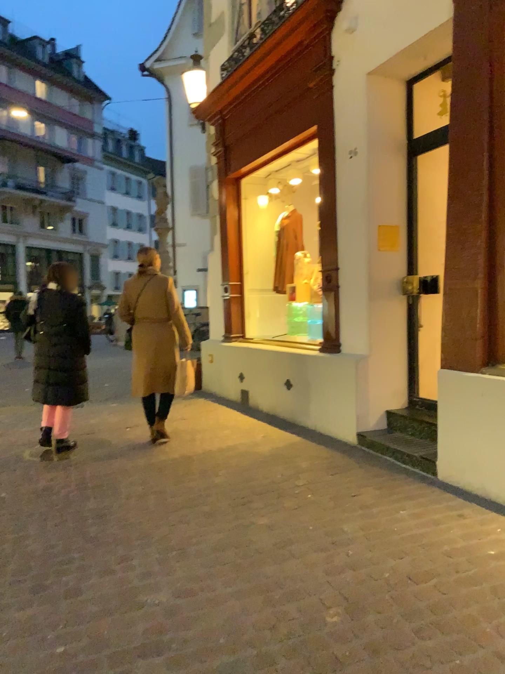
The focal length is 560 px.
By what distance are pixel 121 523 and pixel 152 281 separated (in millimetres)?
2266

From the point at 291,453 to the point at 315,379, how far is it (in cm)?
87

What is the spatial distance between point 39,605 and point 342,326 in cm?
323

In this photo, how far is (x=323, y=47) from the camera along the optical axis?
4965mm

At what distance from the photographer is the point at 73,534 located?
2.99 m

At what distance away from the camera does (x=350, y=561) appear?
2.51 metres

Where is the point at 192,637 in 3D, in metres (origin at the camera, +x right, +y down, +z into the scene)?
(-0.22, 1.12, 2.03)

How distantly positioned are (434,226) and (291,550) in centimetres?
305

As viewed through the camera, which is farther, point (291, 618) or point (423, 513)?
point (423, 513)

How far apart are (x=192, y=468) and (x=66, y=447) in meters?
1.38

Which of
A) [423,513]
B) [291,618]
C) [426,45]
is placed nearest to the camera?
[291,618]

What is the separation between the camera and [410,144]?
15.0ft

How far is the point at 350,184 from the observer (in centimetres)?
464

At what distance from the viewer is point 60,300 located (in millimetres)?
4645

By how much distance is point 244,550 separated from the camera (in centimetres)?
268

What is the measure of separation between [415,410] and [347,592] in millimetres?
2449

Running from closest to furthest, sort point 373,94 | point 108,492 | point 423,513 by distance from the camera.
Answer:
point 423,513 → point 108,492 → point 373,94

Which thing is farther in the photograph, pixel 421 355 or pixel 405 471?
pixel 421 355

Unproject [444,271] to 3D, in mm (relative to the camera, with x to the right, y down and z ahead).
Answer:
(1189, -359, 3441)

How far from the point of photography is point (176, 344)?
480 cm

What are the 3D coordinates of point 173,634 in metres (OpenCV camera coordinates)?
(-0.29, 1.12, 2.06)

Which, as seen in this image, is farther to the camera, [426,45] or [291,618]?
[426,45]

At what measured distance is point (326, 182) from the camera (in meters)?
4.98
